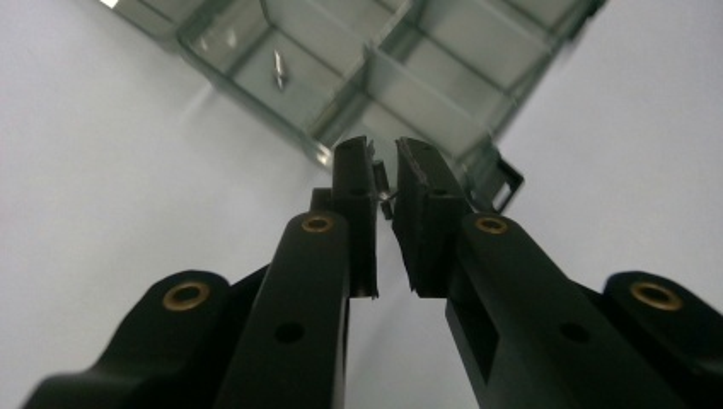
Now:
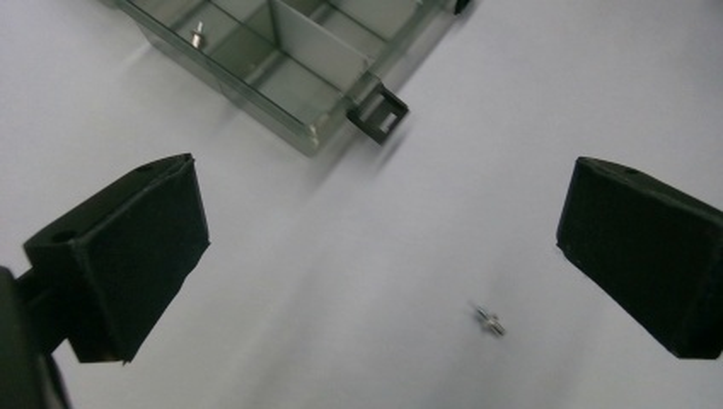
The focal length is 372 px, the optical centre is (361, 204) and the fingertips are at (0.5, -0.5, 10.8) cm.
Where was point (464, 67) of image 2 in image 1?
[574, 107]
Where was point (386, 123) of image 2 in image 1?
[499, 198]
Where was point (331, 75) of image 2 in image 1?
[427, 127]
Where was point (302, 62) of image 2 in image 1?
[386, 104]
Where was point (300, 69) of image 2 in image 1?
[383, 111]
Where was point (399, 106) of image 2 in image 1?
[514, 176]
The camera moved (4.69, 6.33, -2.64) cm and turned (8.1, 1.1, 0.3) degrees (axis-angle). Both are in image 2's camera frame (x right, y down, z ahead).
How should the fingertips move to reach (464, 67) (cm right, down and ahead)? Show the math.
In image 1: (574, 107)
Lens distortion: small
Corrected for the turn = (574, 107) rotated by (-8.1, -1.1, -0.3) degrees = (559, 161)
Shift in x = 559 − 464 = 95 px
Pixels from centre = 559 − 361 = 198 px
Depth = (focal length × move right − pixels from centre × move ahead) / shift = (372 × 4.69 − 198 × (-2.64)) / 95 = (1744.68 − (-522.72)) / 95 = 2267.4 / 95 = 23.9 cm
Right of the camera = (x − centre x) × depth / focal length = (464 − 361) × 23.9 / 372 = 6.6 cm
Down from the camera = (y − centre y) × depth / focal length = (67 − 204) × 23.9 / 372 = -8.8 cm
From the fingertips = (right, down, depth) − fingertips = (6.6, -8.8, 23.9) − (0.5, -0.5, 10.8) = (6.1, -8.3, 13.1) cm
If I closed now, would that point be between the fingertips? no
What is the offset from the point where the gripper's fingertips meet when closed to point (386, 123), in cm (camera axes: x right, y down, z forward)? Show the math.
In image 1: (499, 198)
Lens distortion: small
Corrected for the turn = (499, 198) rotated by (-8.1, -1.1, -0.3) degrees = (492, 250)
Shift in y = 250 − 123 = 127 px
Pixels from centre = 250 − 204 = 46 px
Depth = (focal length × move down − pixels from centre × move ahead) / shift = (372 × 6.33 − 46 × (-2.64)) / 127 = (2354.76 − (-121.44)) / 127 = 2476.2 / 127 = 19.5 cm
Right of the camera = (x − centre x) × depth / focal length = (386 − 361) × 19.5 / 372 = 1.3 cm
Down from the camera = (y − centre y) × depth / focal length = (123 − 204) × 19.5 / 372 = -4.2 cm
From the fingertips = (right, down, depth) − fingertips = (1.3, -4.2, 19.5) − (0.5, -0.5, 10.8) = (0.8, -3.7, 8.7) cm
If I closed now, would that point be between the fingertips? no
